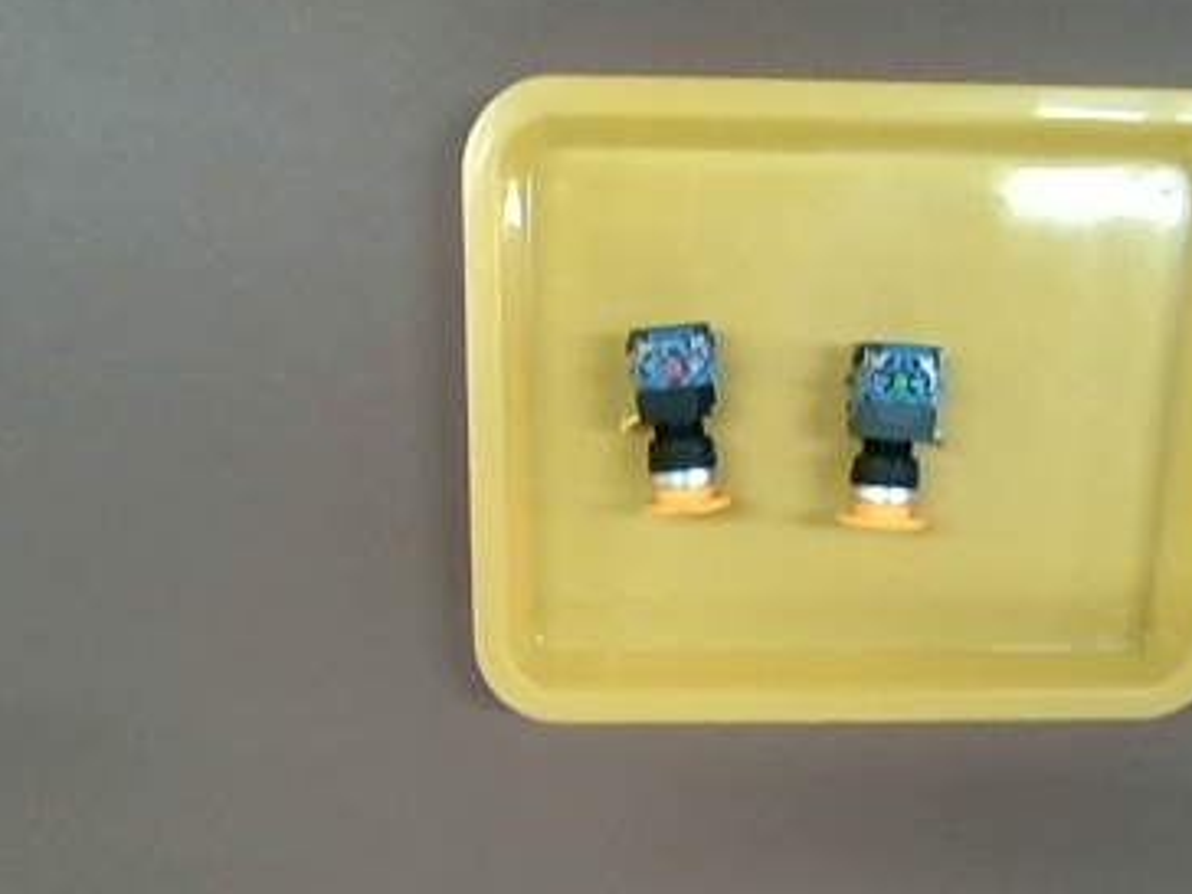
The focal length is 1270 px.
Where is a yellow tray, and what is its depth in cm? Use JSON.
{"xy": [1079, 479], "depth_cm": 56.8}
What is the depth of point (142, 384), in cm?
53.7
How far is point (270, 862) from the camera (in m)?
0.589
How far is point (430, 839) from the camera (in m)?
0.591
